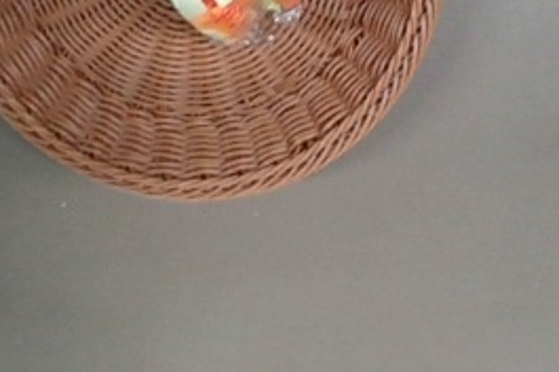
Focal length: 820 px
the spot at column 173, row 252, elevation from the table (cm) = 0.0
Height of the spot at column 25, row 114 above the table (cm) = 5.4
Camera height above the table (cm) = 51.8
